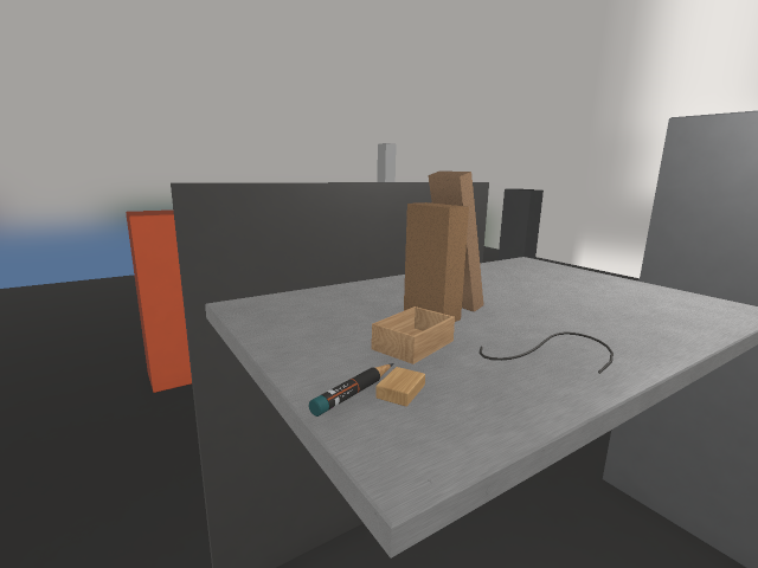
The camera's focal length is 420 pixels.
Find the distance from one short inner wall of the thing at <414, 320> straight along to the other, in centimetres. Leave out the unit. 9.5
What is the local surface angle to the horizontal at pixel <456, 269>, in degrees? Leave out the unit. 90
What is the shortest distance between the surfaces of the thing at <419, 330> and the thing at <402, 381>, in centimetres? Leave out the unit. 4.5
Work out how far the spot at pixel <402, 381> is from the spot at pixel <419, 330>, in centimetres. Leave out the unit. 18.8
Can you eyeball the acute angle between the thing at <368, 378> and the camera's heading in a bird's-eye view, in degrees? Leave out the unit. 38
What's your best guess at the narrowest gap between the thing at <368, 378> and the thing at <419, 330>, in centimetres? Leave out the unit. 3.0
